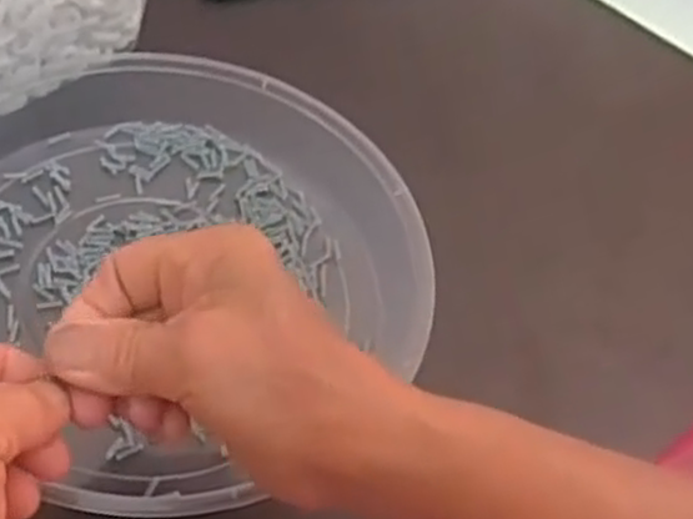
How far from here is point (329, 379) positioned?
259 mm

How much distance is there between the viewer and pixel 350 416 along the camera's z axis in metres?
0.258

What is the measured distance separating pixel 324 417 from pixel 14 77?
0.269 metres

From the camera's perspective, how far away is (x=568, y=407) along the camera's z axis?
0.395 meters

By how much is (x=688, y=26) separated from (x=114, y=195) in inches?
21.26

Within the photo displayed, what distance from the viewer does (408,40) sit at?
1.749 ft

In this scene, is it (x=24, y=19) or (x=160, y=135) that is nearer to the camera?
(x=24, y=19)

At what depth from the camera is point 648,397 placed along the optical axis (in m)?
0.409

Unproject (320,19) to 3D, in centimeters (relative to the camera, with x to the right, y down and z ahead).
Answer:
(-1.8, -14.0, 54.1)

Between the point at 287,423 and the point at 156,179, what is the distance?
21.6cm

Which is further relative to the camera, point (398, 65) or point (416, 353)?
point (398, 65)

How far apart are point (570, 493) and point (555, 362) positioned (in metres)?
0.151

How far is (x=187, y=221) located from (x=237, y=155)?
50 mm

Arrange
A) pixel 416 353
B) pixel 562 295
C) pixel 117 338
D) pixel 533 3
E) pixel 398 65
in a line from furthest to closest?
pixel 533 3 > pixel 398 65 > pixel 562 295 > pixel 416 353 > pixel 117 338

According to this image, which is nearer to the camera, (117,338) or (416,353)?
(117,338)

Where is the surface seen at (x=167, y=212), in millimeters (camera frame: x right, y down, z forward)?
(-86, -23, 423)

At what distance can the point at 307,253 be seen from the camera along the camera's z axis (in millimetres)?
426

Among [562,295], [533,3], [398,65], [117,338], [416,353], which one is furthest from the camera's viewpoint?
[533,3]

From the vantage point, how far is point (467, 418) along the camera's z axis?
0.884 feet

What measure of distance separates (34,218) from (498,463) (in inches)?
9.78

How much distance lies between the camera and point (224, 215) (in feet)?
1.413

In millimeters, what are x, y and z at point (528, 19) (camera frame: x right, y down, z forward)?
(100, -139, 564)

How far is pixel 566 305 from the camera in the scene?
437 mm
